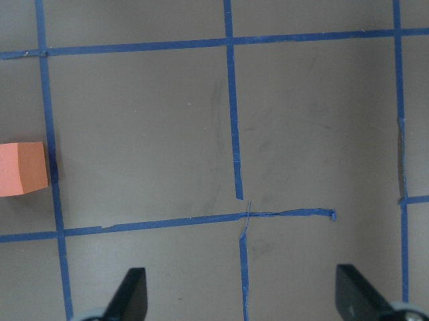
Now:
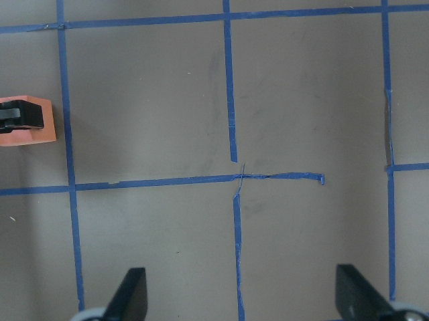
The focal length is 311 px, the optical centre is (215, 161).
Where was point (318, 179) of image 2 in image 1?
[329, 215]
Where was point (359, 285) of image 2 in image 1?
on the gripper
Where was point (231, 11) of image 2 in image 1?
[234, 35]
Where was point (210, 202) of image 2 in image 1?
[214, 243]
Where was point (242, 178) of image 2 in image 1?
[248, 216]
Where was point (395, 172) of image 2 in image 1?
[408, 205]
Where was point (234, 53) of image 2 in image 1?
[238, 82]
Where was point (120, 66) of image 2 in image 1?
[112, 97]
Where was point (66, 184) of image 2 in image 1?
[54, 229]
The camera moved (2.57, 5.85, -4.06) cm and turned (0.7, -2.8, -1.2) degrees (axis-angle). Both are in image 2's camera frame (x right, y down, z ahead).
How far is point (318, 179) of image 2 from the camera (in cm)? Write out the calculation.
In image 1: (329, 215)
Lens distortion: small
Corrected for the turn = (329, 215) rotated by (-0.7, 2.8, 1.2) degrees = (346, 223)
Disparity in y = 223 - 179 = 44 px
Pixels from centre = 223 - 161 = 62 px
Depth = (focal length * move down - pixels from centre * move ahead) / disparity = (311 * 5.85 - 62 * (-4.06)) / 44 = (1819.35 - (-251.72)) / 44 = 2071.07 / 44 = 47.1 cm
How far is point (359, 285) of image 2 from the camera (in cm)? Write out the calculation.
In image 1: it moves with the camera, so can't triangulate
Estimated depth ≈ 12.3 cm
